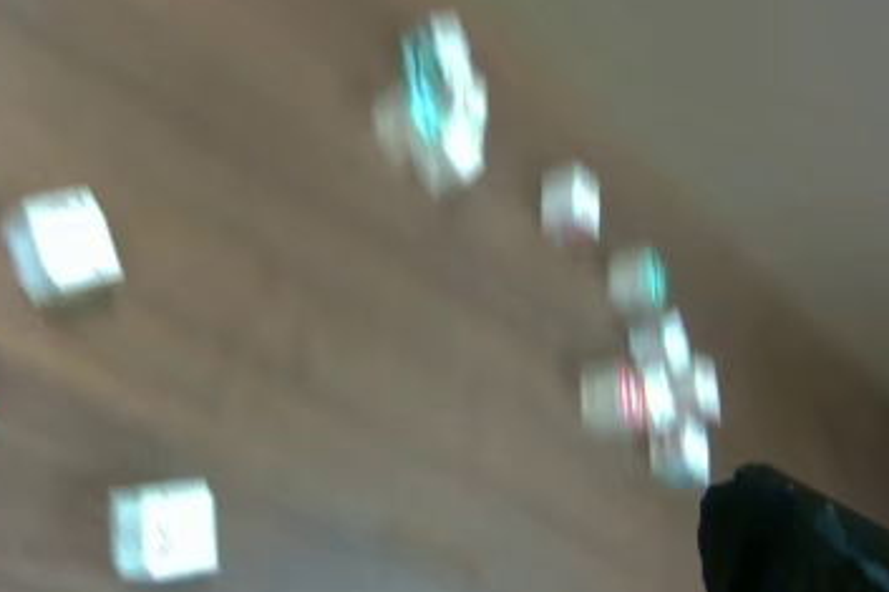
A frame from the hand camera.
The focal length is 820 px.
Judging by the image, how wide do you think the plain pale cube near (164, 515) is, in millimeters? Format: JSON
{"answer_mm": 39}

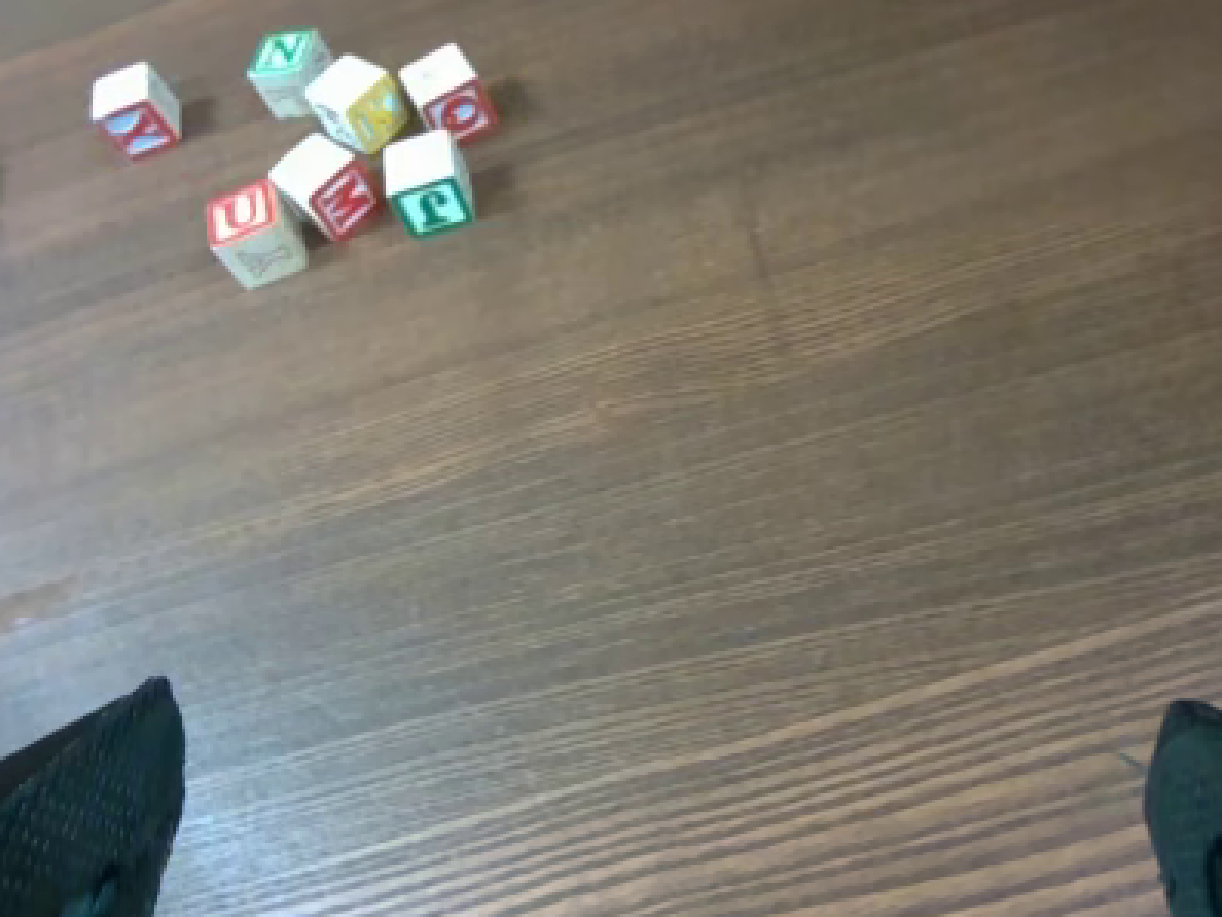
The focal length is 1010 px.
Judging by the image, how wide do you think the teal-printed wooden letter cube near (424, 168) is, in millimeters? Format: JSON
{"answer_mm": 35}

